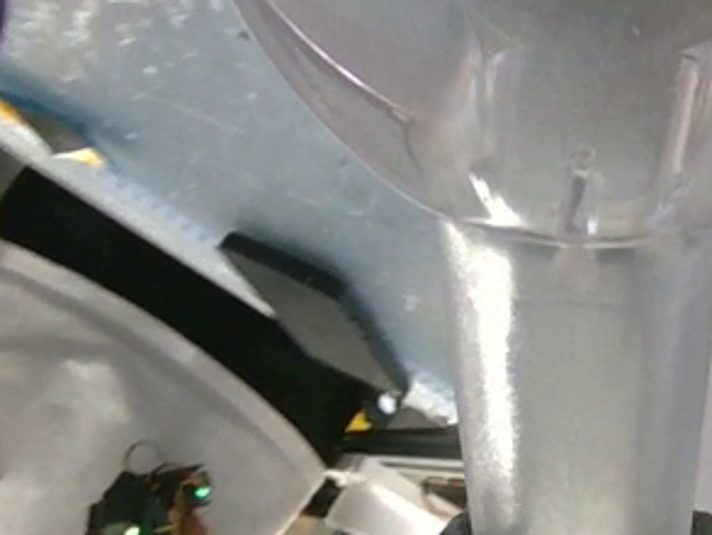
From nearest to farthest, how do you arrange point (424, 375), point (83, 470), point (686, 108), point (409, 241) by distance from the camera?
point (686, 108) → point (409, 241) → point (424, 375) → point (83, 470)

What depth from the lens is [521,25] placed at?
2.83 inches

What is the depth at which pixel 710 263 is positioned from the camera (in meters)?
0.08

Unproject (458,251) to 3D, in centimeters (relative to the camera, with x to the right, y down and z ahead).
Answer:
(0.9, -0.1, 8.7)

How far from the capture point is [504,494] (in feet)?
0.34

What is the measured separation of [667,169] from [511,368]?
0.084 ft

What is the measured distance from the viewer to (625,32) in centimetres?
7.0

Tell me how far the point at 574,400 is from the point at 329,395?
862mm

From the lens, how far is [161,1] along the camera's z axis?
0.41 meters

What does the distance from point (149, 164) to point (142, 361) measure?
0.36 metres

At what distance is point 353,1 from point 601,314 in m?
0.03

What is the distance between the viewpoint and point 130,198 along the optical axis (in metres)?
0.69

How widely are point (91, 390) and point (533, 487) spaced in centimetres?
85.6

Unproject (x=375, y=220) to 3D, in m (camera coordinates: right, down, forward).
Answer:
(0.011, -0.021, 0.486)

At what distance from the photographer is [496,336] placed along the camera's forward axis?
9.0 centimetres

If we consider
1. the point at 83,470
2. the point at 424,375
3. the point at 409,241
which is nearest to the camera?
the point at 409,241

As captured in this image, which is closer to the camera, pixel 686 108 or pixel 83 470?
pixel 686 108

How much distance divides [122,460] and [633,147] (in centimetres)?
87.6

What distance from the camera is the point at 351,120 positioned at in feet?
0.27

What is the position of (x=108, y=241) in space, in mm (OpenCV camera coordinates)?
(-192, -17, 916)

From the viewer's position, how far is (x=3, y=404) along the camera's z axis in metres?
0.93

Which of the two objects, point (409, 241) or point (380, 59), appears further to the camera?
point (409, 241)
